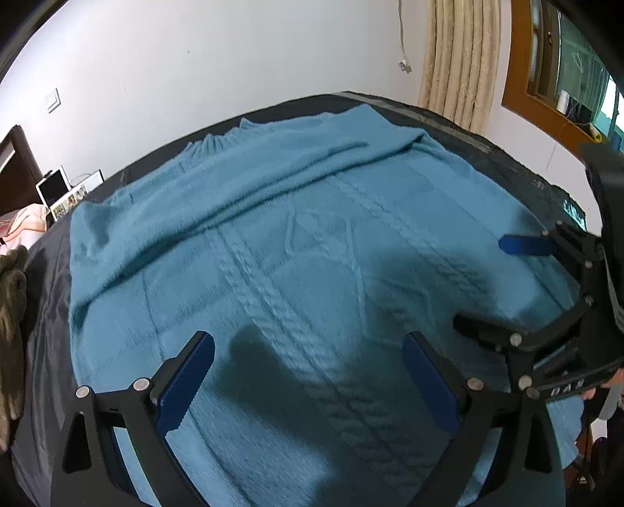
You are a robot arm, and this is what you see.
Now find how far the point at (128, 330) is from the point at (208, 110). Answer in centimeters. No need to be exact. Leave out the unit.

92

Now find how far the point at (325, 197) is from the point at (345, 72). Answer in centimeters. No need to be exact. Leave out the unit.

95

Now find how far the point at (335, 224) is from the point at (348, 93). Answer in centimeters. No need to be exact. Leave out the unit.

55

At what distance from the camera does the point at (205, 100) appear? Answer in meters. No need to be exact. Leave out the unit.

0.70

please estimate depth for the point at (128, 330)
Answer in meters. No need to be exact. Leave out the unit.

0.14

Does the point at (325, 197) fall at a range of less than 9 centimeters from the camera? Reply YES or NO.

NO

